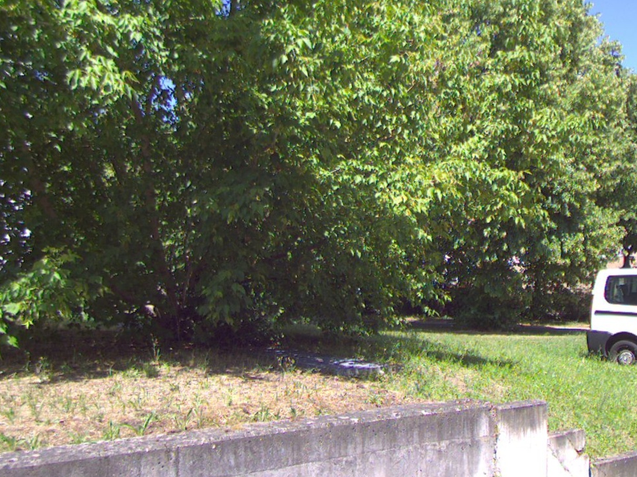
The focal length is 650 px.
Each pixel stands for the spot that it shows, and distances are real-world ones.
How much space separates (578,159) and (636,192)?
7838 millimetres

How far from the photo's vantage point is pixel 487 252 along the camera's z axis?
62.7 ft

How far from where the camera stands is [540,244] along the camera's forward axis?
1921 cm

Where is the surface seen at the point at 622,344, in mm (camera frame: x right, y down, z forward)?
(5661, 1901, 12037)

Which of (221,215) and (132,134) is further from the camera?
(132,134)

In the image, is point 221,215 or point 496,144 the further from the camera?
point 496,144

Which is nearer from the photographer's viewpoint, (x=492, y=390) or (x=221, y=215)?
(x=221, y=215)

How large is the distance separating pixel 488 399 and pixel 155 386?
2.68m

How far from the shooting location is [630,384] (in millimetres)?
8055

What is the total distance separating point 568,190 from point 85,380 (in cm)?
1737

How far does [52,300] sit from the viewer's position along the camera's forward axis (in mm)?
4897

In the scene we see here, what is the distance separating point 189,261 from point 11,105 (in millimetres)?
2158

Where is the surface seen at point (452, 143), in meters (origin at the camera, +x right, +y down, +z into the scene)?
(1.41, -0.95, 6.94)

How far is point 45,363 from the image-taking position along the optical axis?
5.38m

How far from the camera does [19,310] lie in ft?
15.4

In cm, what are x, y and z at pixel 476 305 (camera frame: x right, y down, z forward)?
(515, 213, 2107)

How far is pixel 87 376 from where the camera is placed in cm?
480

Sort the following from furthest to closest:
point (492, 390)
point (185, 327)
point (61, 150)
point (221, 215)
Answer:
point (61, 150) > point (185, 327) > point (492, 390) > point (221, 215)

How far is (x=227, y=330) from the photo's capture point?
24.7ft

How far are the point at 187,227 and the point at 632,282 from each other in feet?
36.1

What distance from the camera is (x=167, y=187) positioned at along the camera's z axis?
632 cm

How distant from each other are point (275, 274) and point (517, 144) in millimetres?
3314

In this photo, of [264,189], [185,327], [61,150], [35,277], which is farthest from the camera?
[61,150]
